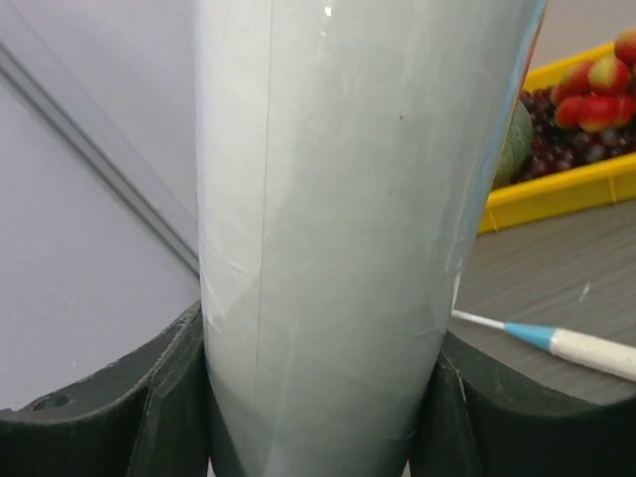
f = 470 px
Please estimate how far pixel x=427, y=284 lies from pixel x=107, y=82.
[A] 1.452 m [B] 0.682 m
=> B
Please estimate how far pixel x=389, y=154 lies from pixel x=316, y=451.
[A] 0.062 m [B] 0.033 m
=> A
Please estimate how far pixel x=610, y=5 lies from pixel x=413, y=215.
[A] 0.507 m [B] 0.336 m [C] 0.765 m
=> C
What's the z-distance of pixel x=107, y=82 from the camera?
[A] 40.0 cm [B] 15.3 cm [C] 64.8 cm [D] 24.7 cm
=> C
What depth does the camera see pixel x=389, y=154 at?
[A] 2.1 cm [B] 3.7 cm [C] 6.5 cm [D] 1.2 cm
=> C
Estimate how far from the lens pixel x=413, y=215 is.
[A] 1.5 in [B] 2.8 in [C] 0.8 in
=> B
